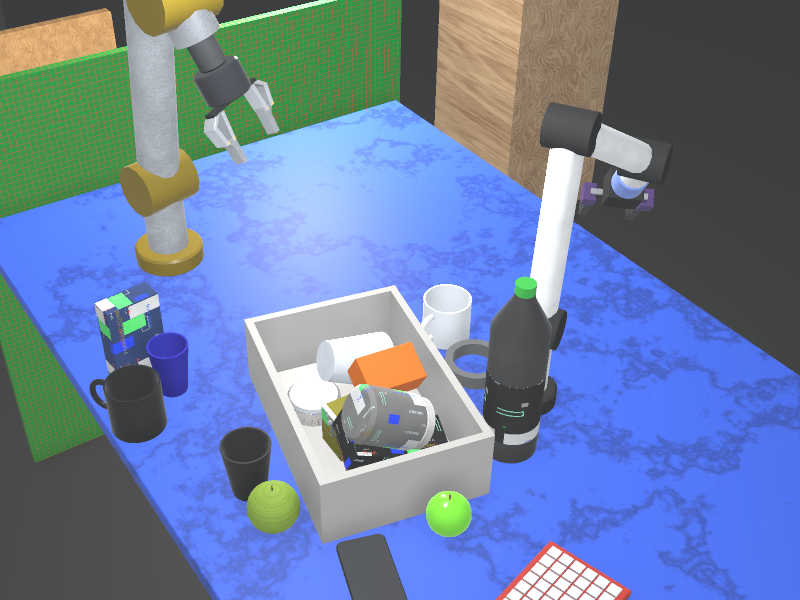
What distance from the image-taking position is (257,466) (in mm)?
1477

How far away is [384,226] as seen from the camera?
2109 mm

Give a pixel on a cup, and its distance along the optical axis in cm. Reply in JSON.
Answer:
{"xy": [246, 450], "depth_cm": 153.9}

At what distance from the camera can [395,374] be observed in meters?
1.570

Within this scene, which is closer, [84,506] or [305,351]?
[305,351]

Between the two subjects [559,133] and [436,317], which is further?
[436,317]

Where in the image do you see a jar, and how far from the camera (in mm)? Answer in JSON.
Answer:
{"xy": [387, 418], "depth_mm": 1426}

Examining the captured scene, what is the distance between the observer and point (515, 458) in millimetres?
1590

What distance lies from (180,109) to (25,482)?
3.123 ft

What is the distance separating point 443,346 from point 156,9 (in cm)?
72.5

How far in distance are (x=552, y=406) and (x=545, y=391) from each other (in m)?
0.029

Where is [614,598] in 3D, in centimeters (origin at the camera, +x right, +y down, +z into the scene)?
(28.4, 39.5, 138.3)

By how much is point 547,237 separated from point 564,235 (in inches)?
0.96

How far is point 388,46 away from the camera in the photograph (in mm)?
2453

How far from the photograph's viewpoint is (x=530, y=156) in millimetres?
3205

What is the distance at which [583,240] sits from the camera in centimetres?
208.1

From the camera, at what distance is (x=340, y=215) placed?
213.8cm

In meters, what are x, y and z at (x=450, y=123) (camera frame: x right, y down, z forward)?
(0.162, -0.566, 3.351)

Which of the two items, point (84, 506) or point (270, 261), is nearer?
point (270, 261)
